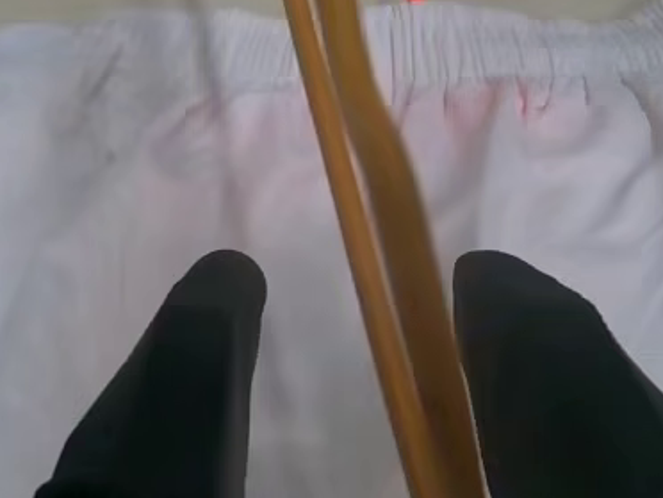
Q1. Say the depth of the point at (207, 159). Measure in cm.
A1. 20.9 cm

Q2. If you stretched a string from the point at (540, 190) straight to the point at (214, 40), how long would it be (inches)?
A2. 4.6 in

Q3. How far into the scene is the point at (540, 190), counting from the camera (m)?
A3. 0.195 m

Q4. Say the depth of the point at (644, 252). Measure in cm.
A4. 18.8 cm

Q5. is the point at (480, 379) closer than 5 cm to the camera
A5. No

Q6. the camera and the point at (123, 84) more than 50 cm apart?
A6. No

